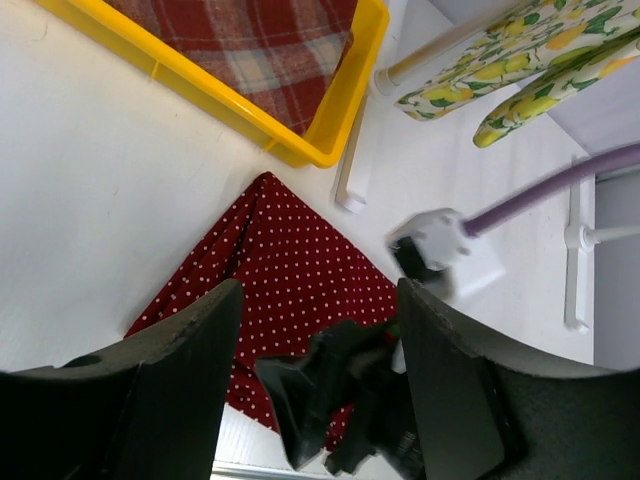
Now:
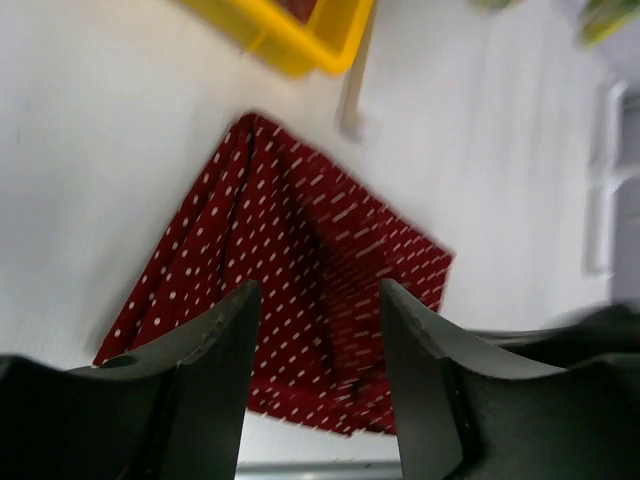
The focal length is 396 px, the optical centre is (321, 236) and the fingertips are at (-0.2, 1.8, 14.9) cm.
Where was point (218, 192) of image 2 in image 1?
[230, 227]
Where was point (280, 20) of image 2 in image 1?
[285, 133]
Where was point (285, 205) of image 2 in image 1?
[281, 242]
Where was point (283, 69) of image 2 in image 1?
[289, 162]
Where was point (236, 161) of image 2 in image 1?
[246, 207]
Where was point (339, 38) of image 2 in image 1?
[329, 146]
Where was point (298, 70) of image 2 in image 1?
[299, 164]
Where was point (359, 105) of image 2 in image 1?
[348, 187]
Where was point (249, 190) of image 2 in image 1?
[253, 226]
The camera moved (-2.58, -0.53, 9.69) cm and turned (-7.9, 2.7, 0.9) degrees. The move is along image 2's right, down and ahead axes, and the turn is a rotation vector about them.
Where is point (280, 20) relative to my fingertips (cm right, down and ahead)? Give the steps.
Match in image 1: (285, 133)
Lens distortion: small
With the camera's turn undone = (285, 133) rotated by (7.9, -2.7, -0.9) degrees = (262, 72)
Disparity in y = 72 − 20 = 52 px
Pixels from centre = 72 − 236 = -164 px
Depth = (focal length × move down − pixels from centre × move ahead) / disparity = (396 × (-0.53) − (-164) × 9.69) / 52 = (-209.88 − (-1589.16)) / 52 = 1379.28 / 52 = 26.5 cm
Right of the camera ≈ -2.8 cm
Down from the camera ≈ -14.6 cm
Offset = (right, down, depth) − fingertips = (-2.8, -14.6, 26.5) − (-0.2, 1.8, 14.9) = (-2.6, -16.4, 11.6) cm
Is that point where the fingertips would close? no
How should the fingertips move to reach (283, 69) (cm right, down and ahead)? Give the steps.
Match in image 1: (289, 162)
Lens distortion: small
With the camera's turn undone = (289, 162) rotated by (7.9, -2.7, -0.9) degrees = (267, 104)
Disparity in y = 104 − 69 = 35 px
Pixels from centre = 104 − 236 = -132 px
Depth = (focal length × move down − pixels from centre × move ahead) / disparity = (396 × (-0.53) − (-132) × 9.69) / 35 = (-209.88 − (-1279.08)) / 35 = 1069.2 / 35 = 30.5 cm
Right of the camera = (x − centre x) × depth / focal length = (283 − 321) × 30.5 / 396 = -2.9 cm
Down from the camera = (y − centre y) × depth / focal length = (69 − 236) × 30.5 / 396 = -12.9 cm
Offset = (right, down, depth) − fingertips = (-2.9, -12.9, 30.5) − (-0.2, 1.8, 14.9) = (-2.7, -14.7, 15.6) cm
Is that point where the fingertips would close? no
